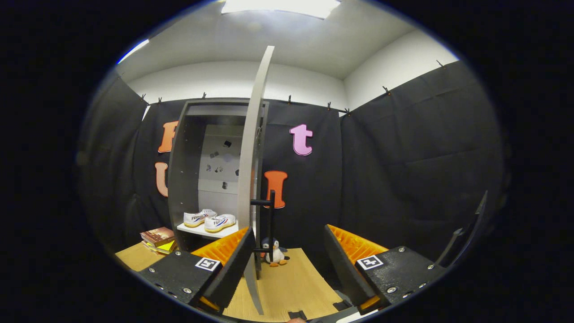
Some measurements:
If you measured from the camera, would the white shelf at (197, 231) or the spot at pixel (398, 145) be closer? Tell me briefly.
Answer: Should be the white shelf at (197, 231).
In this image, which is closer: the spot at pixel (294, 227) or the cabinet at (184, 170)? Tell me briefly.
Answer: It looks like the cabinet at (184, 170) is nearer.
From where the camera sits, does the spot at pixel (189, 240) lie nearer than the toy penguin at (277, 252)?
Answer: Yes
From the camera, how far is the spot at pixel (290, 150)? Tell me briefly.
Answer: Close to 1126 millimeters.
